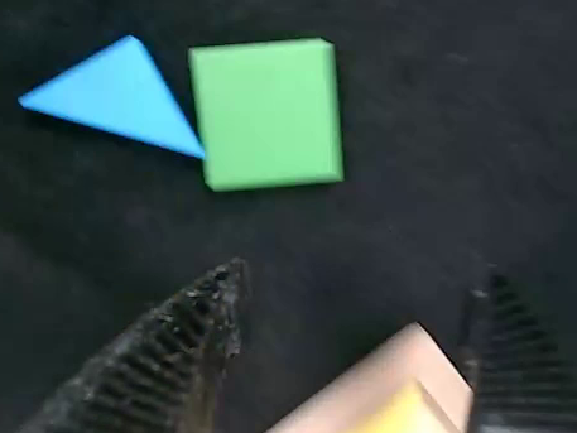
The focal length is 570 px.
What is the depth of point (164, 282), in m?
0.16
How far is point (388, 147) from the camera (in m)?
0.16
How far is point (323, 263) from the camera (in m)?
0.17
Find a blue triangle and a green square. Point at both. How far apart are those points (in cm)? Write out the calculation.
Blue triangle: at (113, 96), depth ≈ 15.2 cm
Green square: at (267, 111), depth ≈ 15.6 cm
Gap in the image plane ≈ 4.1 cm
Depth gap = 15.6 - 15.2 = 0.4 cm
Distance = √(gap in the image plane² + depth gap²) = √(4.1² + 0.4²) = 4.1 cm
